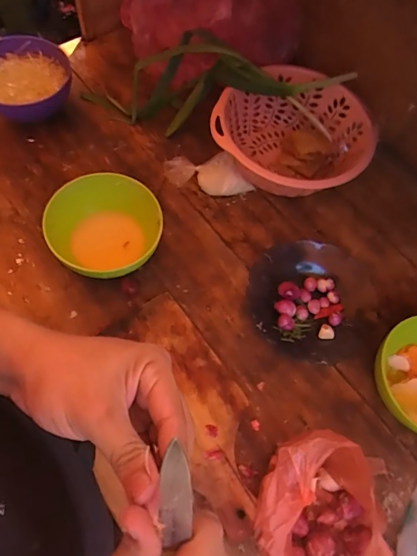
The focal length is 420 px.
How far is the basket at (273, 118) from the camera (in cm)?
67.3
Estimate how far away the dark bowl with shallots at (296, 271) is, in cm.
59.1
